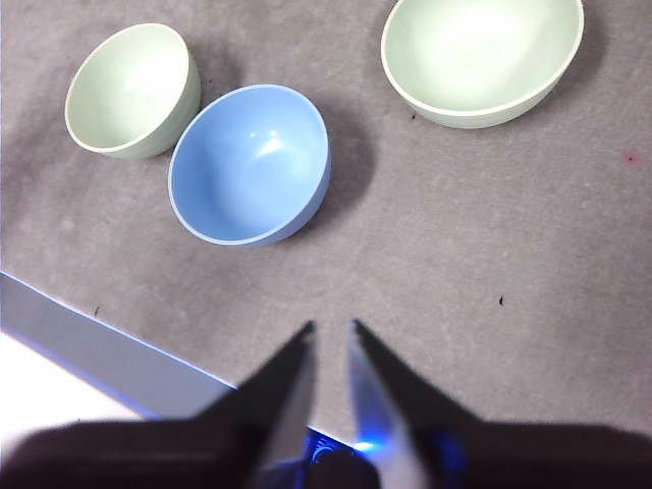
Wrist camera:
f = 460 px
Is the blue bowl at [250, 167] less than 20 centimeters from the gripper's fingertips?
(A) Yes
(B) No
B
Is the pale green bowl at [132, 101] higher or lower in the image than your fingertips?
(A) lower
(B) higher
B
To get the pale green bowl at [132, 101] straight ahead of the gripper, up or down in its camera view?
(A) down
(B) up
B
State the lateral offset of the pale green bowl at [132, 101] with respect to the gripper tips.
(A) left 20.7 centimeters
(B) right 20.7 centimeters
A
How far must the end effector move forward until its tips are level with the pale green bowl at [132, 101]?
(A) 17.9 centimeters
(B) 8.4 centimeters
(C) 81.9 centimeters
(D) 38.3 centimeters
D
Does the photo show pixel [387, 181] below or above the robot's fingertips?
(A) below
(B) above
B
